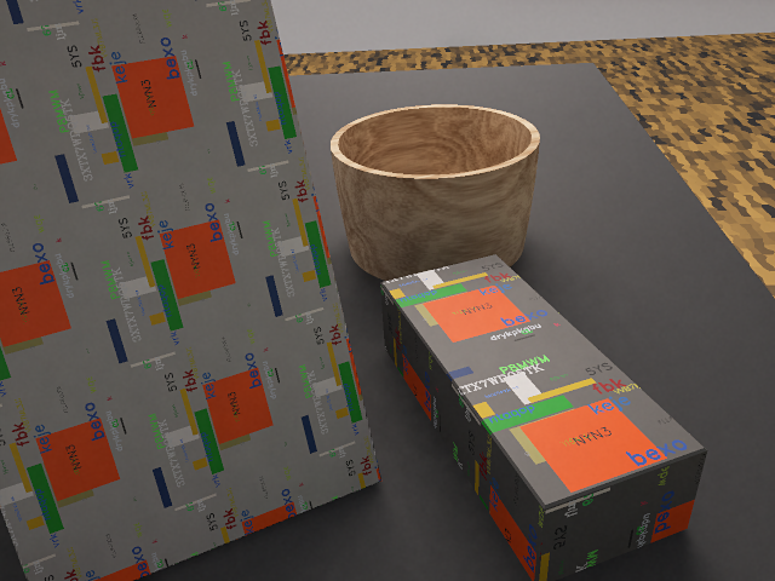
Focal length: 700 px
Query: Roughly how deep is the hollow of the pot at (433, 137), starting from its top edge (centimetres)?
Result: 6.4
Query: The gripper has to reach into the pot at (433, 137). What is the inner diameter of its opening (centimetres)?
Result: 10.9
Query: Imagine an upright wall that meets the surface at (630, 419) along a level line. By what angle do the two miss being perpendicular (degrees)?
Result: 0
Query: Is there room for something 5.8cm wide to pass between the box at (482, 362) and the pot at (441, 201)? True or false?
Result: false
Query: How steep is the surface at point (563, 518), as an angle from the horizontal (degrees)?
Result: 90
